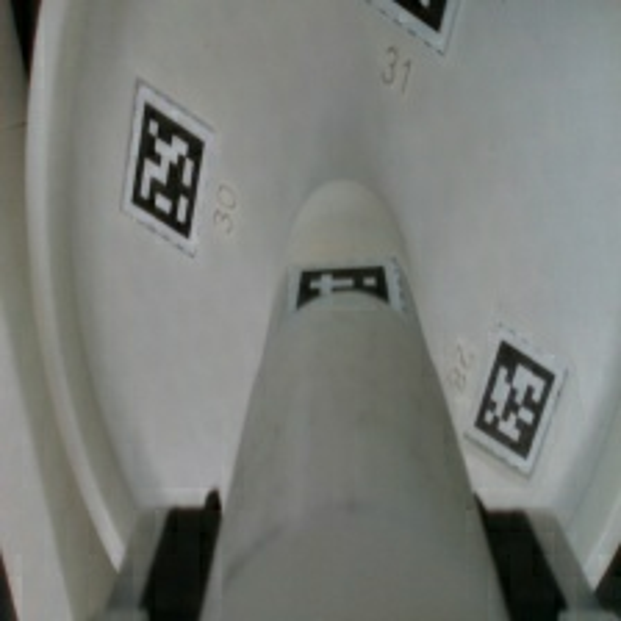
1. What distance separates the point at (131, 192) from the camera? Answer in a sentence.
The point at (131, 192) is at a depth of 14.8 centimetres.
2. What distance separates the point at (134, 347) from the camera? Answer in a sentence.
The point at (134, 347) is at a depth of 15.9 centimetres.
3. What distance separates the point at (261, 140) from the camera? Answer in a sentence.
The point at (261, 140) is at a depth of 14.3 centimetres.
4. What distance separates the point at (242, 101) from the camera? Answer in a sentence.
The point at (242, 101) is at a depth of 14.1 centimetres.
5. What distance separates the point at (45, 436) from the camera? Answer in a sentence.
The point at (45, 436) is at a depth of 15.0 centimetres.
